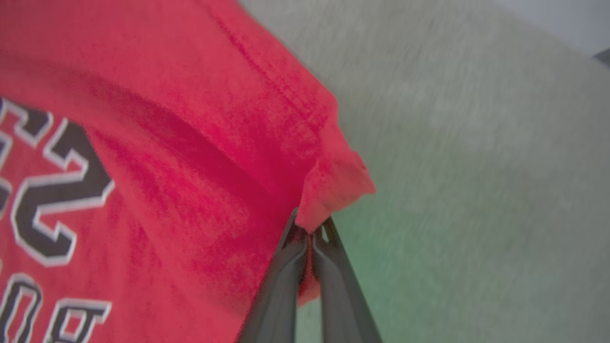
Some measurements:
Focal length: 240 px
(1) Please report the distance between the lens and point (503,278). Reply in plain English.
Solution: The camera sees point (503,278) at a depth of 14.6 cm.
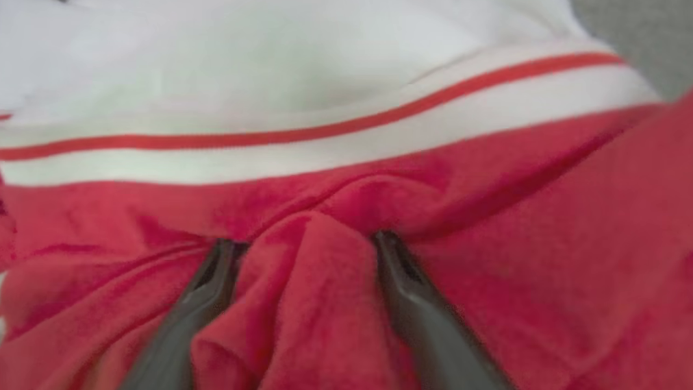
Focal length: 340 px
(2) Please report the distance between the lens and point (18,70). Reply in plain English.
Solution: The camera sees point (18,70) at a depth of 11.9 cm.
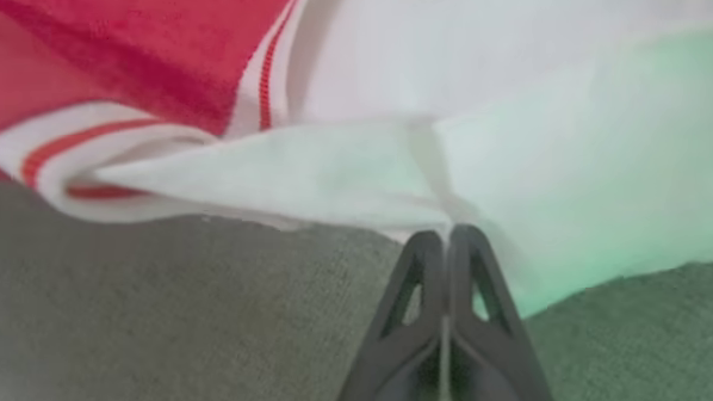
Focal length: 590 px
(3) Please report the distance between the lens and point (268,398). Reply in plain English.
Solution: The camera sees point (268,398) at a depth of 17.5 cm.
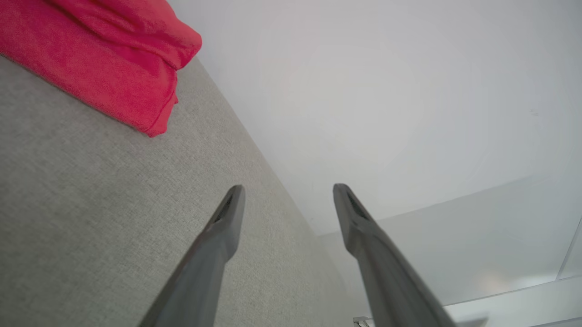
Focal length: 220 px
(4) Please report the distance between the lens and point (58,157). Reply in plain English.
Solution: The camera sees point (58,157) at a depth of 13.7 cm.
